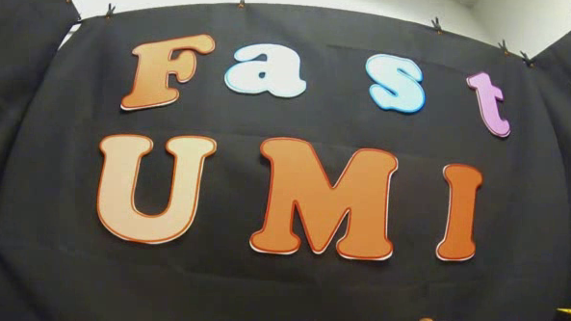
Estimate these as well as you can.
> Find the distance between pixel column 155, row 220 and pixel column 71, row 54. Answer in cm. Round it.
84
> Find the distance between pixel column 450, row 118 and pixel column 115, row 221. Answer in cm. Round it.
103
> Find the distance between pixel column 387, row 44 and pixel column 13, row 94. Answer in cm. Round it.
129
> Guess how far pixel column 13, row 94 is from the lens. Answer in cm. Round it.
68
